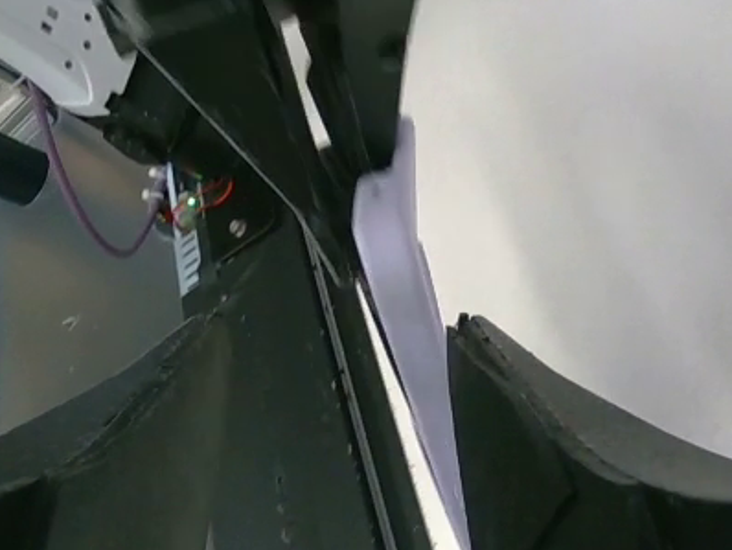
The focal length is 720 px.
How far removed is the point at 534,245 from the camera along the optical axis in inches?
16.57

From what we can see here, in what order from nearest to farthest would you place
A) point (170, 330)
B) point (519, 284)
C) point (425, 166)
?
1. point (519, 284)
2. point (425, 166)
3. point (170, 330)

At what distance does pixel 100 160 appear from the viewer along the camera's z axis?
2.401ft

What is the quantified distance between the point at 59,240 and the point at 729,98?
0.623 meters

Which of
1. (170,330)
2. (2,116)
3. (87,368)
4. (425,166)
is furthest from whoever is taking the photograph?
(2,116)

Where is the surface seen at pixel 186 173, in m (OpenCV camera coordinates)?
(-0.153, -0.086, 0.604)

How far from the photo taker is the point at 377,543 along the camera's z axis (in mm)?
426

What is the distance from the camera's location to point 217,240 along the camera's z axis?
22.61 inches

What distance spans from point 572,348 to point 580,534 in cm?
33.1

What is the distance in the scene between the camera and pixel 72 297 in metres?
0.686

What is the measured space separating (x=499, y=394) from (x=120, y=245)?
61.7 centimetres

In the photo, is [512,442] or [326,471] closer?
[512,442]

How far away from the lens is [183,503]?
10.8 centimetres

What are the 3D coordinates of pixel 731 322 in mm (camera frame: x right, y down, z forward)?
(175, 23, 349)

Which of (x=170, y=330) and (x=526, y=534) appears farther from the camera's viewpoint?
(x=170, y=330)

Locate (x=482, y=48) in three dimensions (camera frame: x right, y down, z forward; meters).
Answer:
(0.080, -0.155, 0.486)

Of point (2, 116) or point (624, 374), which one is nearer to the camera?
point (624, 374)

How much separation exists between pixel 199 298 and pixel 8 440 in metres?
0.501

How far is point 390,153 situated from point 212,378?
0.086m

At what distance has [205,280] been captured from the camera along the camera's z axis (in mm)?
576

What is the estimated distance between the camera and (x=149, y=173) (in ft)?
2.199

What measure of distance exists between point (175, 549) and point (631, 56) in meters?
0.402

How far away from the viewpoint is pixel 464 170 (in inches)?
18.31
